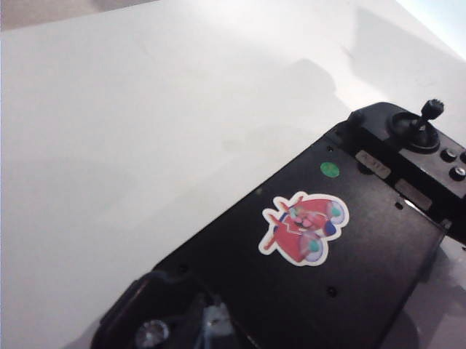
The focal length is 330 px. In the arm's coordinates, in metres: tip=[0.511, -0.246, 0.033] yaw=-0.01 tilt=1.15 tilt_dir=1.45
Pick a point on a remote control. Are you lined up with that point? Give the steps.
Remote control: at (313, 254)
Going straight down, the gripper lands at: (183, 341)
Gap right in the image ≈ 0.050 m
Gap up in the image ≈ 0.032 m
Image right, in the arm's axes = (cos(yaw), sin(yaw)) = (cos(-0.01), sin(-0.01)) = (1.000, -0.010)
Image up, in the arm's axes = (-sin(yaw), cos(yaw)) = (0.010, 1.000)
Move = gap right · image right + gap up · image up = 0.050 · (1.000, -0.010) + 0.032 · (0.010, 1.000) = (0.050, 0.032) m
Target = tip + move = (0.511, -0.246) + (0.050, 0.032) = (0.561, -0.214) m
Length of the move = √(0.050² + 0.032²) = 0.059 m
Lined up (within 0.02 m)? 0.059 ≥ 0.02, so no
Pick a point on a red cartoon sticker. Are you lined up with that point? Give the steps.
Red cartoon sticker: at (303, 227)
Going straight down, the gripper lands at: (183, 341)
Gap right in the image ≈ 0.047 m
Gap up in the image ≈ 0.045 m
Image right, in the arm's axes = (cos(yaw), sin(yaw)) = (cos(-0.01), sin(-0.01)) = (1.000, -0.010)
Image up, in the arm's axes = (-sin(yaw), cos(yaw)) = (0.010, 1.000)
Move = gap right · image right + gap up · image up = 0.047 · (1.000, -0.010) + 0.045 · (0.010, 1.000) = (0.047, 0.045) m
Target = tip + move = (0.511, -0.246) + (0.047, 0.045) = (0.558, -0.201) m
Length of the move = √(0.047² + 0.045²) = 0.065 m
Lined up (within 0.02 m)? 0.065 ≥ 0.02, so no
